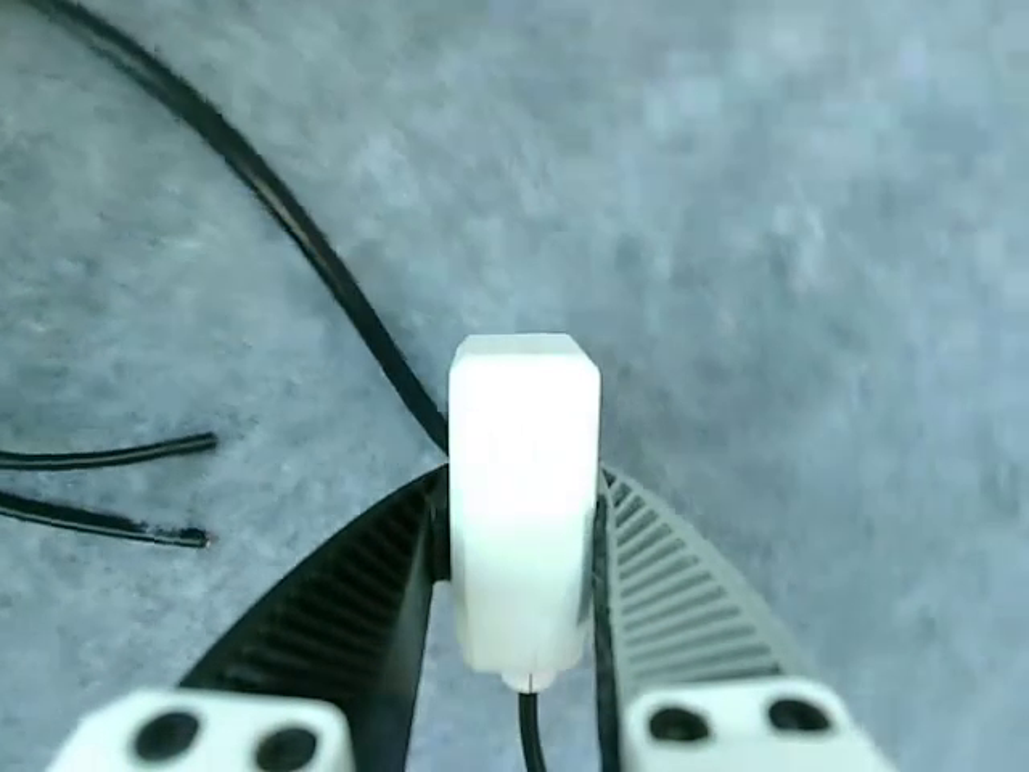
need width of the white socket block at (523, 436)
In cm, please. 2.1 cm
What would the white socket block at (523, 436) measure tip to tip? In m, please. 0.058 m
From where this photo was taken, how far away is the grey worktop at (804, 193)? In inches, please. 4.9 in
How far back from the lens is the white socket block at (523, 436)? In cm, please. 10.2 cm
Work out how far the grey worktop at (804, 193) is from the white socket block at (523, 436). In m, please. 0.066 m
